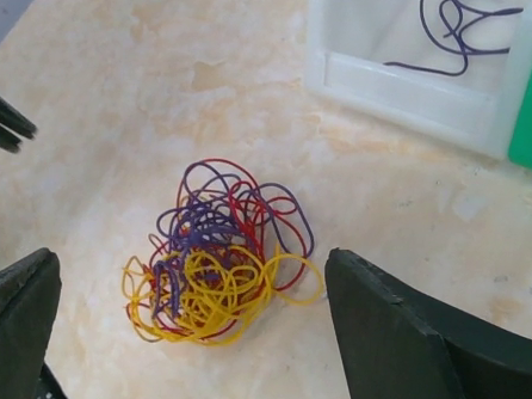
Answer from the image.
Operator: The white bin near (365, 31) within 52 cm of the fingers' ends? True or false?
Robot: true
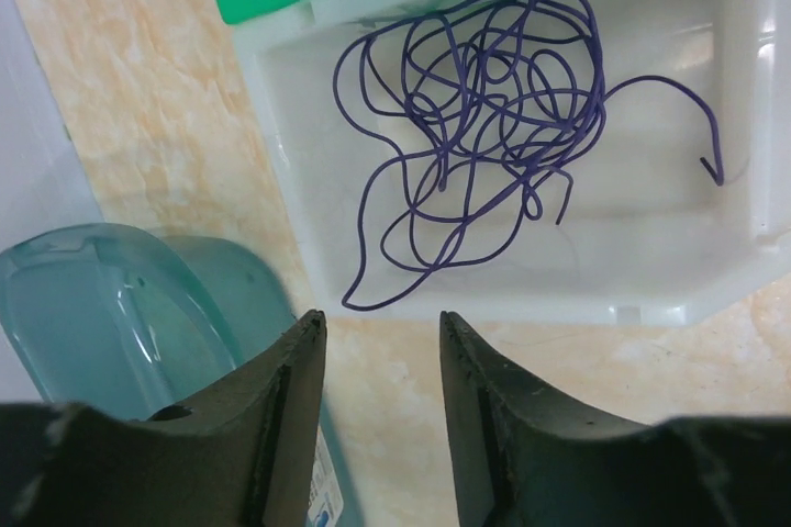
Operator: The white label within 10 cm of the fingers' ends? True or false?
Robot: false
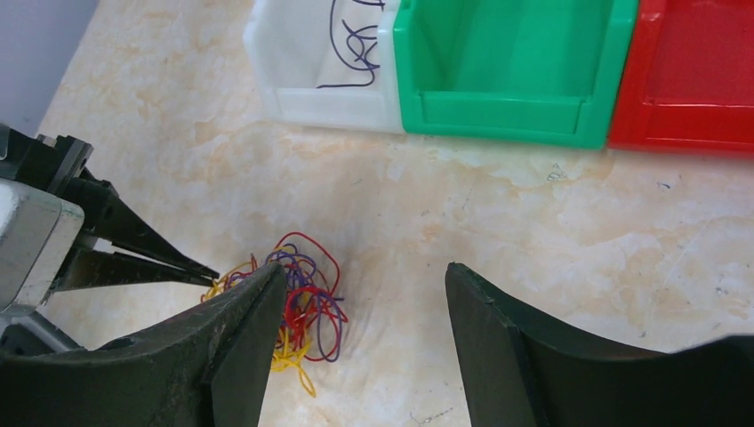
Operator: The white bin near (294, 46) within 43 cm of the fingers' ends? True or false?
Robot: true
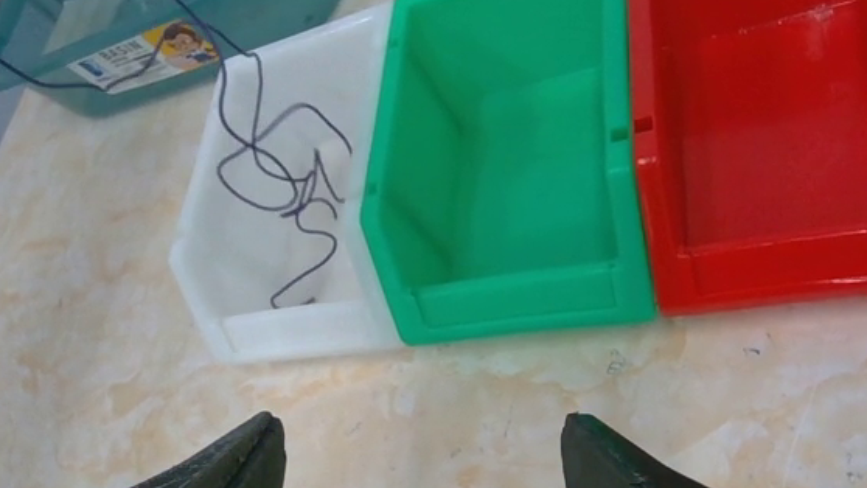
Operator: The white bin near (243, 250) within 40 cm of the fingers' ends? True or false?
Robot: true
